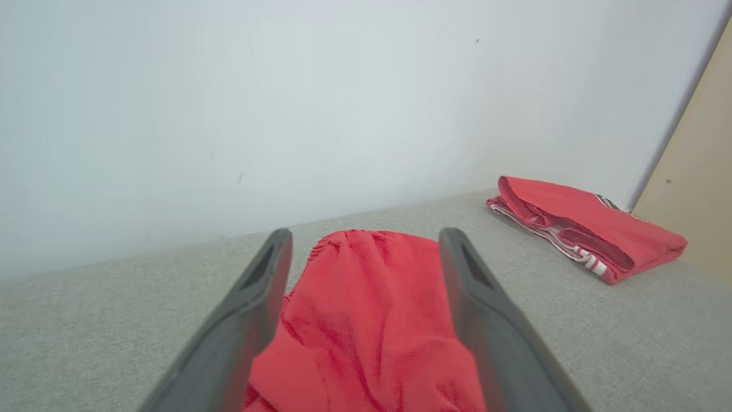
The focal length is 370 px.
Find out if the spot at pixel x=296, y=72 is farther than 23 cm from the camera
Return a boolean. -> true
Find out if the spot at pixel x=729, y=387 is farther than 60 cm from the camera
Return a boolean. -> false
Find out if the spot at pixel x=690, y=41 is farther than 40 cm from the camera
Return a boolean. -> true
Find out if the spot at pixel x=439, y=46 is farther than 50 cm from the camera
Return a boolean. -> true
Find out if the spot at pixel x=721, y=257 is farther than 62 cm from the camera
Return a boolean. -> true
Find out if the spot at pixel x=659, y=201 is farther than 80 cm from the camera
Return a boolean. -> true
